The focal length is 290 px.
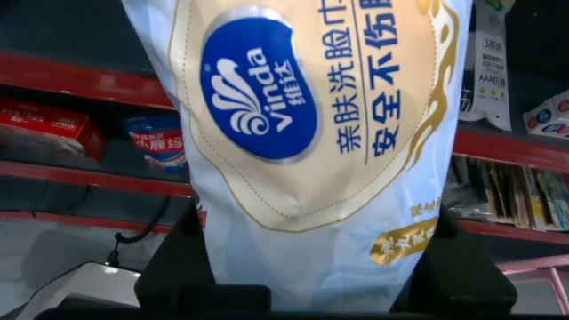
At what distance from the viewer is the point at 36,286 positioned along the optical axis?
0.989 metres

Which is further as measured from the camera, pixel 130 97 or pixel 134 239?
pixel 134 239

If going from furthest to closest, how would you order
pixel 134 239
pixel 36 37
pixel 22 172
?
pixel 134 239 → pixel 22 172 → pixel 36 37

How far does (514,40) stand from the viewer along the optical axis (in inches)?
17.46

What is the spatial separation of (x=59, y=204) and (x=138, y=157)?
555 millimetres

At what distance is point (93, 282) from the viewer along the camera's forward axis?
87.4 centimetres

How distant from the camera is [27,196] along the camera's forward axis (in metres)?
1.030

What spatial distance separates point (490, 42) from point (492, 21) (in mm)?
33

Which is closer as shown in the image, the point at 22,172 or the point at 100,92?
the point at 100,92

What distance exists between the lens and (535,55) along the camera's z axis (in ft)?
1.460

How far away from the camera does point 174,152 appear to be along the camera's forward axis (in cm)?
69.2

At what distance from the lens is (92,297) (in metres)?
0.839

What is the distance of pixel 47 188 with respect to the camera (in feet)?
3.425

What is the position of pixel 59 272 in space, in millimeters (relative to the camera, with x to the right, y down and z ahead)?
(-791, 403, 1010)

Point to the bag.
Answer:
(310, 133)

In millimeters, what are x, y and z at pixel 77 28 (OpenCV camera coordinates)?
(-262, -164, 366)

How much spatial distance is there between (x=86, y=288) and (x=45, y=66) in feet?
2.564

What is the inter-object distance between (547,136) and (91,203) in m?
1.273
